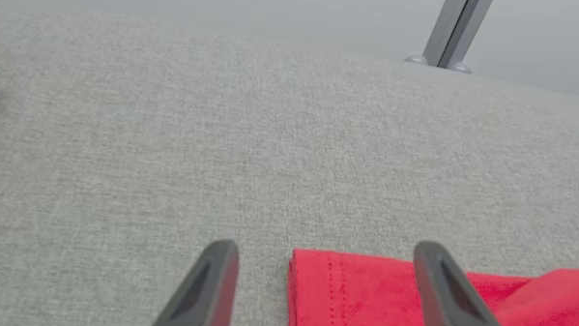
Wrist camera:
How far are the point at column 10, row 277 and the point at column 34, row 211 from each other (centimeters)? A rough figure will do. Use a full sentence.
The distance from the point at column 10, row 277 to the point at column 34, row 211 is 3 centimeters.

Who's farther from the camera here, the point at column 370, row 88 or the point at column 10, row 277? Use a full sentence.
Out of the point at column 370, row 88 and the point at column 10, row 277, the one further from the camera is the point at column 370, row 88.

How far away from the viewer does the point at column 34, row 211 sit (centimeters)? A rough figure will do. Use a full sentence.
In camera coordinates, the point at column 34, row 211 has a depth of 19 centimeters.

